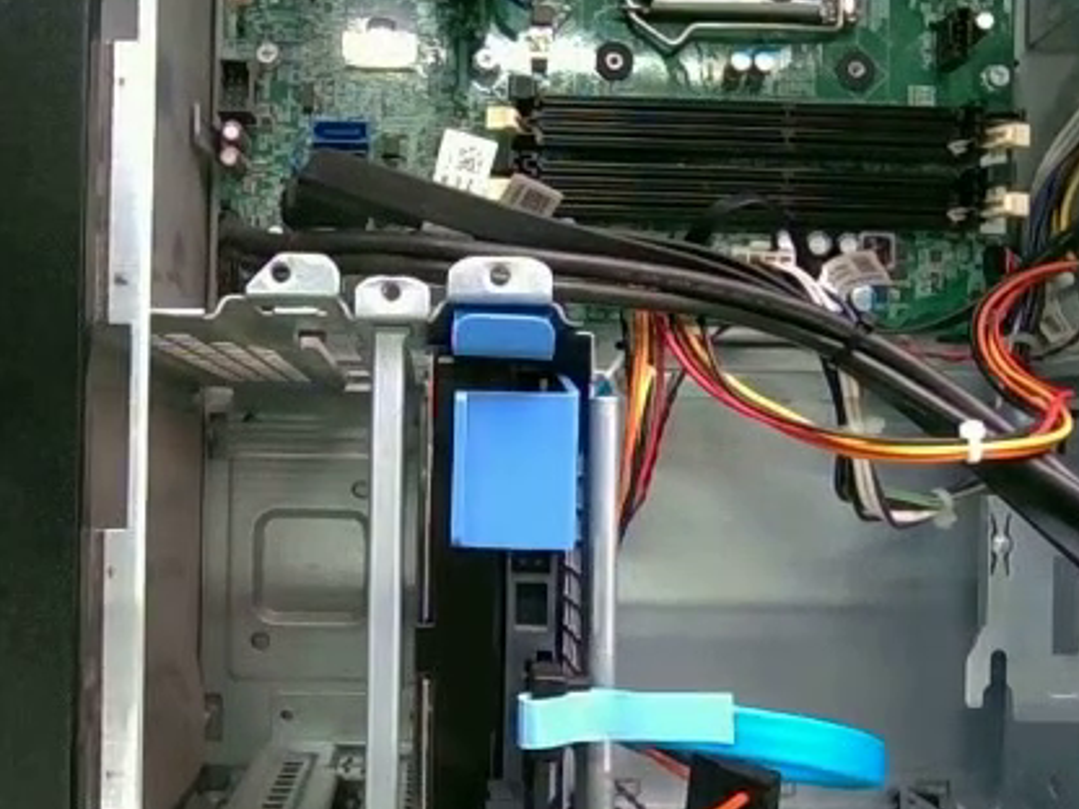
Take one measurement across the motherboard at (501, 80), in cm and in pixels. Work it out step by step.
True size ~ 24.2 cm
Edges: (219, 80), (1012, 80)
Apparent size = 1012 - 219 = 793 px
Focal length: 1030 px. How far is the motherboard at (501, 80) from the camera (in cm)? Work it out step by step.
Distance = focal length * true size / apparent size = 1030 * 24.2 / 793 = 31.4 cm
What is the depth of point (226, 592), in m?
0.320
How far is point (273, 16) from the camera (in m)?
0.309
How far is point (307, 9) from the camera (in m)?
0.310
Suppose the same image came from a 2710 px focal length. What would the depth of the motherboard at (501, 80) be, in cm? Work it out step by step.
Distance = focal length * true size / apparent size = 2710 * 24.2 / 793 = 82.7 cm
